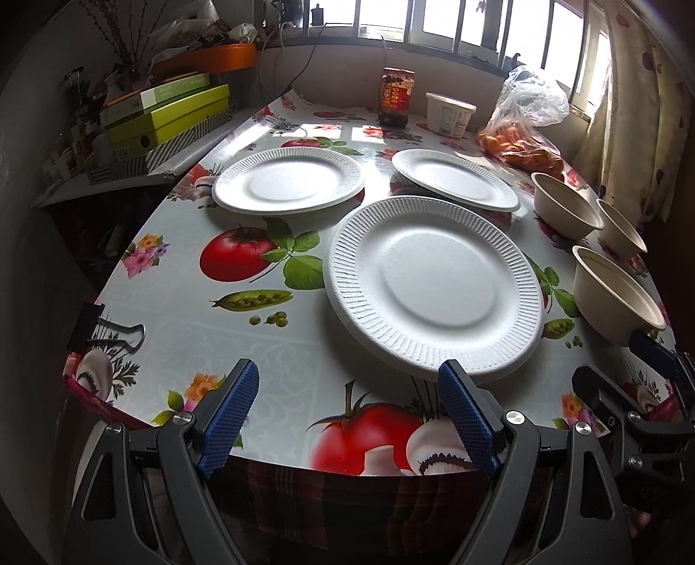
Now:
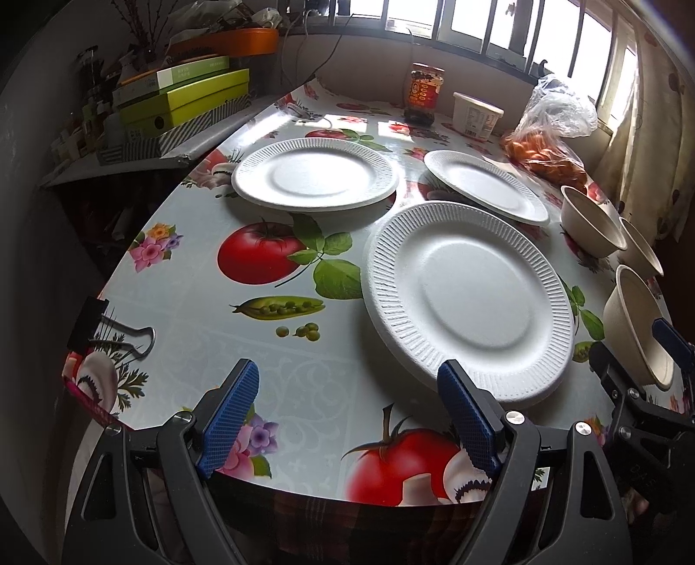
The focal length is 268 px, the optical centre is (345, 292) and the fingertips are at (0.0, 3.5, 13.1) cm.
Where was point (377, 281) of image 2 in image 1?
[338, 270]
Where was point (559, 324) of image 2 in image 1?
[526, 302]
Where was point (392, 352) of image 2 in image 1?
[352, 333]
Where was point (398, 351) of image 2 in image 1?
[358, 333]
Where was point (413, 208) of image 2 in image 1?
[374, 204]
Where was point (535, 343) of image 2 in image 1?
[500, 321]
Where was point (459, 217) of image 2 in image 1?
[422, 209]
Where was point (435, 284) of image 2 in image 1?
[396, 271]
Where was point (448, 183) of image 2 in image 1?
[414, 179]
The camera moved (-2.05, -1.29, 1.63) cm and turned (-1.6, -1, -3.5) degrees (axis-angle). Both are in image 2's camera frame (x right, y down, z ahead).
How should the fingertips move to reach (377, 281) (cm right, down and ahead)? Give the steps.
In image 1: (338, 270)
Lens distortion: small
Corrected for the turn = (338, 270) rotated by (1.6, 1, 3.5) degrees = (344, 262)
Parallax in x = 344 − 377 = -33 px
Pixels from centre = 344 − 345 = -1 px
Depth = (focal length × move right − pixels from centre × move ahead) / parallax = (268 × (-2.05) − (-1) × 1.63) / (-33) = (-549.4 − (-1.63)) / (-33) = -547.77 / (-33) = 16.6 cm
Right of the camera = (x − centre x) × depth / focal length = (377 − 345) × 16.6 / 268 = 2.0 cm
Down from the camera = (y − centre y) × depth / focal length = (281 − 292) × 16.6 / 268 = -0.7 cm
Offset = (right, down, depth) − fingertips = (2.0, -0.7, 16.6) − (0.0, 3.5, 13.1) = (2.0, -4.2, 3.5) cm
Is that point where the fingertips would close? no
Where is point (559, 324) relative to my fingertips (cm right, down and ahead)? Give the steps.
In image 1: (526, 302)
Lens distortion: too large to triangulate
Depth by eye ≈ 15.5 cm
Right of the camera ≈ 16.4 cm
Down from the camera ≈ 2.5 cm
Offset = (right, down, depth) − fingertips = (16.4, 2.5, 15.5) − (0.0, 3.5, 13.1) = (16.4, -1.0, 2.4) cm
Is that point where the fingertips would close? no
